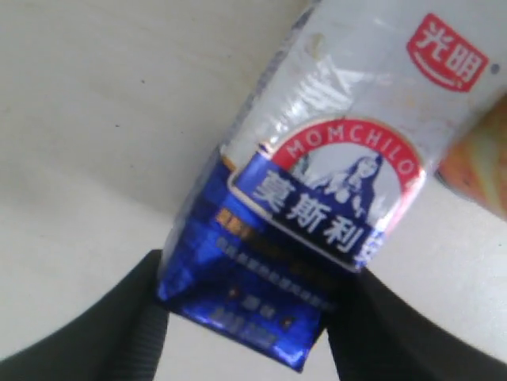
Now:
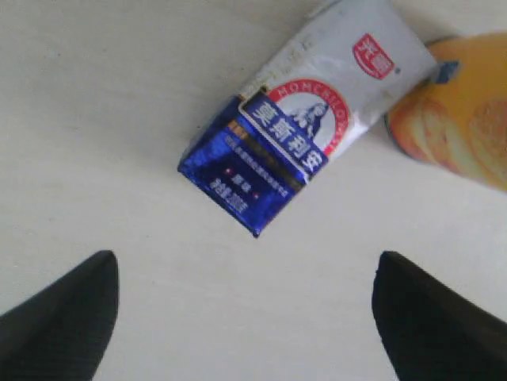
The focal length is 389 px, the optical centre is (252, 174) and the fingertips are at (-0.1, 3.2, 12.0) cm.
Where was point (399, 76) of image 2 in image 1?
[498, 78]
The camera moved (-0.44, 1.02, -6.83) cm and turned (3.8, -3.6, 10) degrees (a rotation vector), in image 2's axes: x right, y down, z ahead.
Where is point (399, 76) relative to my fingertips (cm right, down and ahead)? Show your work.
Same point in image 1: (498, 78)
Lens distortion: small
Without the rotation = (498, 78) rotated by (-3.8, 3.6, -10) degrees = (510, 57)
Shift in x = 510 − 399 = 111 px
Pixels from centre = 510 − 252 = 258 px
Depth = (focal length × move right − pixels from centre × move ahead) / shift = (389 × (-0.44) − 258 × (-6.83)) / 111 = (-171.16 − (-1762.14)) / 111 = 1590.98 / 111 = 14.3 cm
Right of the camera = (x − centre x) × depth / focal length = (399 − 252) × 14.3 / 389 = 5.4 cm
Down from the camera = (y − centre y) × depth / focal length = (76 − 174) × 14.3 / 389 = -3.6 cm
Offset = (right, down, depth) − fingertips = (5.4, -3.6, 14.3) − (-0.1, 3.2, 12.0) = (5.5, -6.8, 2.3) cm
Between the fingers? no
